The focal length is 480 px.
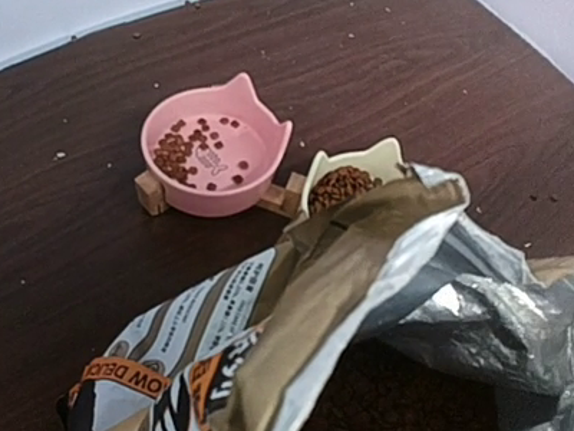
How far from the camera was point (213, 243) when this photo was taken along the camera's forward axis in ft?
1.405

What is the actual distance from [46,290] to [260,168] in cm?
22.0

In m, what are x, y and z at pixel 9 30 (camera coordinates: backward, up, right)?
(-0.503, 0.234, -0.341)

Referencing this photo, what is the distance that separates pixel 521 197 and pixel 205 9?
0.478 metres

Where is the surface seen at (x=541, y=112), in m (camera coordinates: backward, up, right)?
(-0.631, 0.149, 0.373)

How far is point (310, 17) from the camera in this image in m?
0.645

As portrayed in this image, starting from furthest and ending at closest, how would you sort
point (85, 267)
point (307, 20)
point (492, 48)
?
1. point (492, 48)
2. point (307, 20)
3. point (85, 267)

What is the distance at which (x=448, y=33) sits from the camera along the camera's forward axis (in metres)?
0.692

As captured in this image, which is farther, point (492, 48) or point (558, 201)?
point (492, 48)

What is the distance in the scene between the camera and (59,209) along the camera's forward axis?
0.420 m

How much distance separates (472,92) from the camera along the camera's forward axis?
619 millimetres

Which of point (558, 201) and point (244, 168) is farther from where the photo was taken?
point (558, 201)

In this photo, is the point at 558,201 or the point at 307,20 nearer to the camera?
the point at 558,201

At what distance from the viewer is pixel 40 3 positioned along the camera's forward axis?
507 mm

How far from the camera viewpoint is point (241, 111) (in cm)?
46.6

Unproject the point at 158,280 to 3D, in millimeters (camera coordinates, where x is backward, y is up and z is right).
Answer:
(-400, -56, -109)

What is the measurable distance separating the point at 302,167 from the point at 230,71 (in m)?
0.160

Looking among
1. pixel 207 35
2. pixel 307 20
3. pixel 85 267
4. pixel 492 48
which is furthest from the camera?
pixel 492 48

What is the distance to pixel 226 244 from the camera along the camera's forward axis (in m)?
0.431

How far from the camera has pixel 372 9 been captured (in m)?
0.690

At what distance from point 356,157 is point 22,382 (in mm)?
352

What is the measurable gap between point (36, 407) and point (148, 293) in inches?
5.28

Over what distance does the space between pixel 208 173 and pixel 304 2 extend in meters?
0.373
